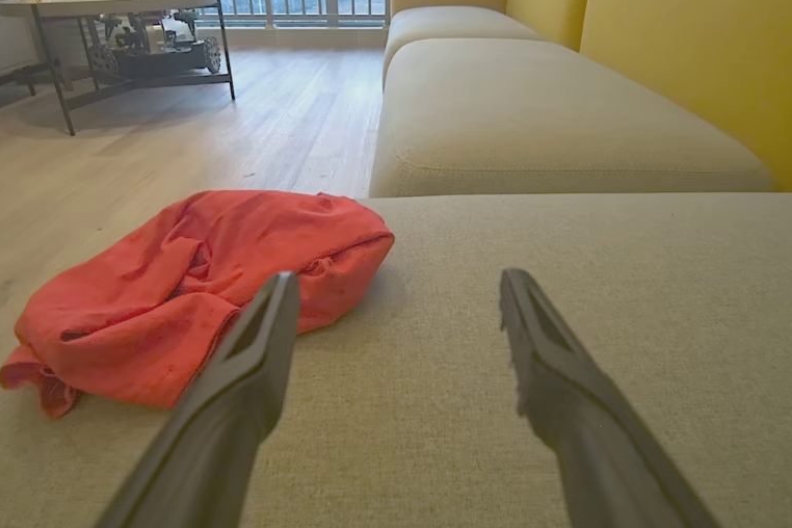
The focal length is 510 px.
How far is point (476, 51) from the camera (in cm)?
132.5
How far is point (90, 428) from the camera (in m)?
0.26
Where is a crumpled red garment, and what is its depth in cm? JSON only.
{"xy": [200, 293], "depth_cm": 29.6}
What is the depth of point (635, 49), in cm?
120.2
